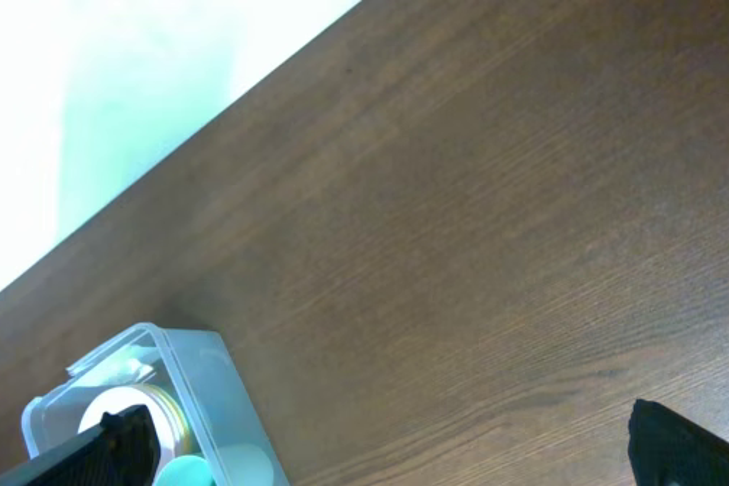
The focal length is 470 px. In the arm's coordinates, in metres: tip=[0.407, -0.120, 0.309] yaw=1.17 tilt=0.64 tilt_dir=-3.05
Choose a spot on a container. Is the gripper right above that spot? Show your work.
Container: at (169, 359)
Spot straight below the gripper: (509, 346)
Offset right in the picture ≈ -0.272 m
Offset up in the picture ≈ -0.014 m
Picture right, in the arm's axes = (cos(yaw), sin(yaw)) = (cos(1.17), sin(1.17)) = (0.390, 0.921)
Picture up, in the arm's axes = (-sin(yaw), cos(yaw)) = (-0.921, 0.390)
Move = offset right * picture right + offset up * picture up = -0.272 * (0.390, 0.921) + (-0.014) * (-0.921, 0.390) = (-0.093, -0.256) m
Goal = tip + move = (0.407, -0.120) + (-0.093, -0.256) = (0.314, -0.376) m
Length of the move = sqrt((-0.093)^2 + (-0.256)^2) = 0.272 m
Lined up (within 0.02 m)? 0.272 >= 0.02, so no
